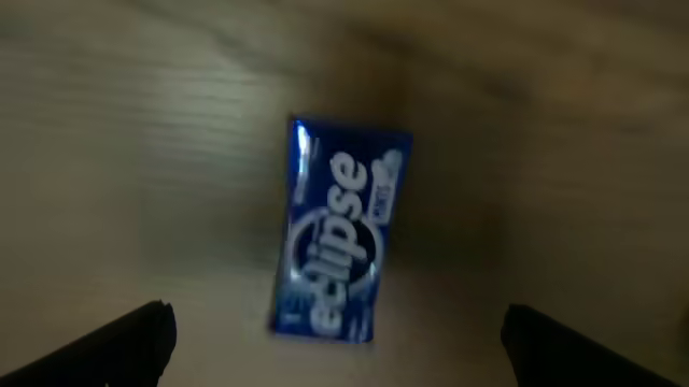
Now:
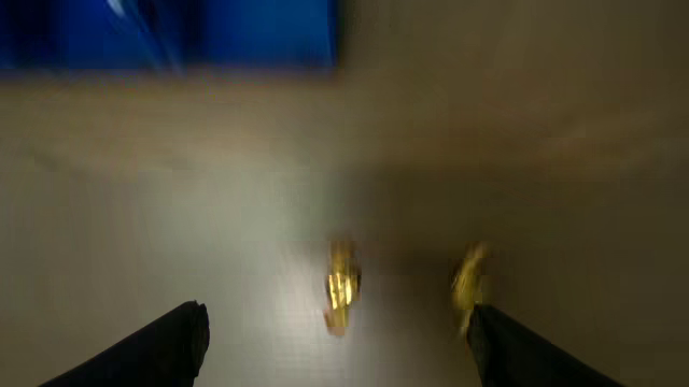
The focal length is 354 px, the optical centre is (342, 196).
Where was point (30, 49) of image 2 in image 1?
out of view
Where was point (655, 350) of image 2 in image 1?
out of view
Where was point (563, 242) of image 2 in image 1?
out of view
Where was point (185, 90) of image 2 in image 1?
out of view
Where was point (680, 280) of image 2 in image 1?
out of view
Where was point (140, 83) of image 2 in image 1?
out of view
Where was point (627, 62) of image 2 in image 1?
out of view
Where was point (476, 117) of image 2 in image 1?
out of view
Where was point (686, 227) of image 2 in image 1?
out of view
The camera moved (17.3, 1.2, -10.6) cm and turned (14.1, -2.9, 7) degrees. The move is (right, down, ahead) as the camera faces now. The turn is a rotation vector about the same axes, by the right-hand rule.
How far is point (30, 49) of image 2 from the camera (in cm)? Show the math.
Match in image 1: out of view, so can't triangulate
Estimated depth ≈ 21.1 cm
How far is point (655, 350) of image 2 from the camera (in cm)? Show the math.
Match in image 1: out of view, so can't triangulate
Estimated depth ≈ 23.0 cm
